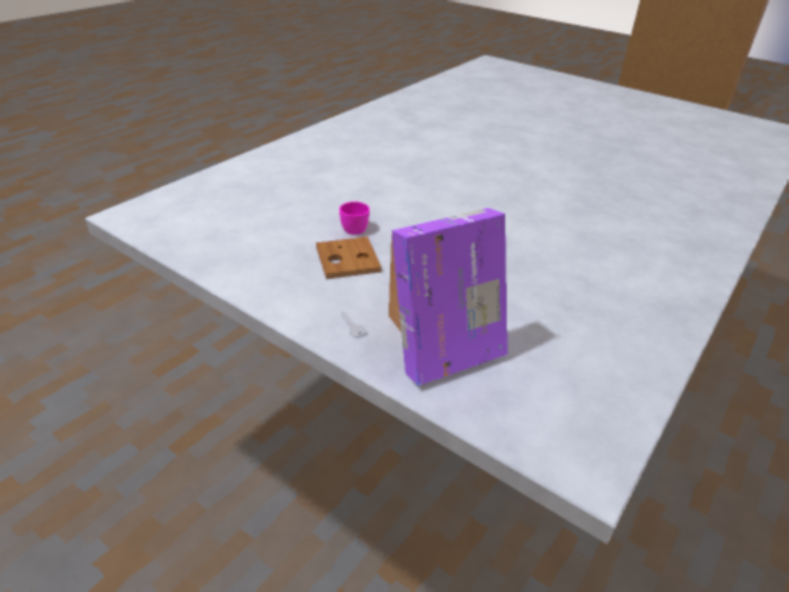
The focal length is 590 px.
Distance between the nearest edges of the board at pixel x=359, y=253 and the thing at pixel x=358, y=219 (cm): 1.9 centimeters
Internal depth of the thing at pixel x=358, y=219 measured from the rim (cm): 2.8 centimeters
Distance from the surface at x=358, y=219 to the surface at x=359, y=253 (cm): 6.3 centimeters
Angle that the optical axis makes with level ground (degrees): 37°
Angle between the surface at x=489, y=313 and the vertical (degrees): 16°
